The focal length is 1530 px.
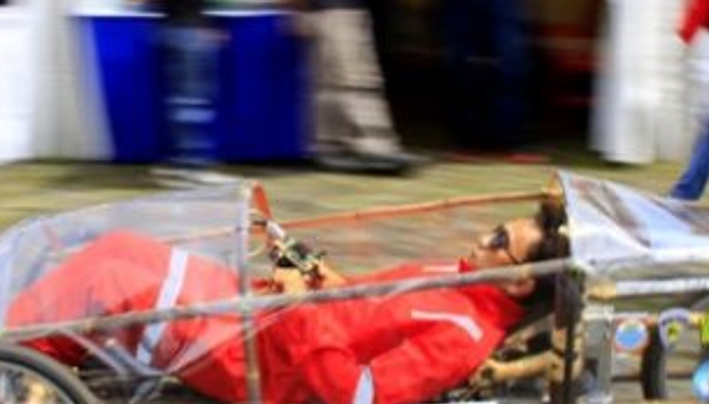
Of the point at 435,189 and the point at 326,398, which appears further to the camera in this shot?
the point at 435,189

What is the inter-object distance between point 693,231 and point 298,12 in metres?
3.91

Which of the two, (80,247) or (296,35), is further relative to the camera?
(296,35)

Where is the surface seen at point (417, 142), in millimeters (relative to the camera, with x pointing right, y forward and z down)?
(362, 8798, -342)

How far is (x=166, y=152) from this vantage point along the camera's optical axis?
8.04 m

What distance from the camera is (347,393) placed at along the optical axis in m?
3.93

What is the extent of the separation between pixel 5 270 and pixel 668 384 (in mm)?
1855

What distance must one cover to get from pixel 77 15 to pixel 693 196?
341 cm

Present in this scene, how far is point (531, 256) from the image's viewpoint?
4.19m

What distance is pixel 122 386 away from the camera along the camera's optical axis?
13.1 feet

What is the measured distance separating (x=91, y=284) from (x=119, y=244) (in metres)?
0.19

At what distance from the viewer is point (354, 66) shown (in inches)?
303

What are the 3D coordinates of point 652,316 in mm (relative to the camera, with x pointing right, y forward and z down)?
(780, 3994, 301)

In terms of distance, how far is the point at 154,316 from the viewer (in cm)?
386

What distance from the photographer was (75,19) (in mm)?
7902

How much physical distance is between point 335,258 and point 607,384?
4.28 ft

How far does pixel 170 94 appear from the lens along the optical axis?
7.68 meters

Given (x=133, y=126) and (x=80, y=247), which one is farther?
(x=133, y=126)

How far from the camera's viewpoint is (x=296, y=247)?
454 cm

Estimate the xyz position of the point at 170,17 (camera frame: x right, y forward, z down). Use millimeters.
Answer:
(-904, 7514, -910)

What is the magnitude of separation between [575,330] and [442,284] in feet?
1.17
